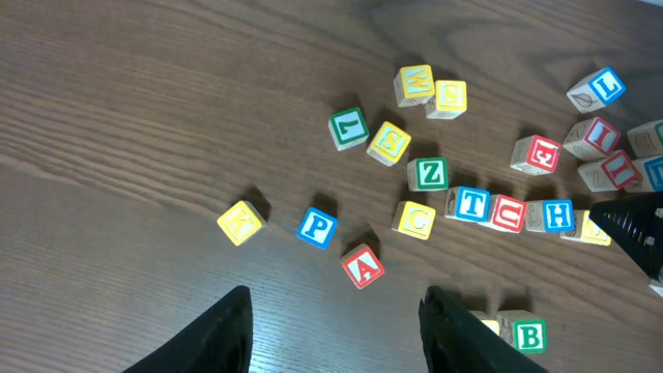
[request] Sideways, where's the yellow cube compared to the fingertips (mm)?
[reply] Left: 84 mm
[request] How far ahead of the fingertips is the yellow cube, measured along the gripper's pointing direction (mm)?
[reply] Approximately 188 mm
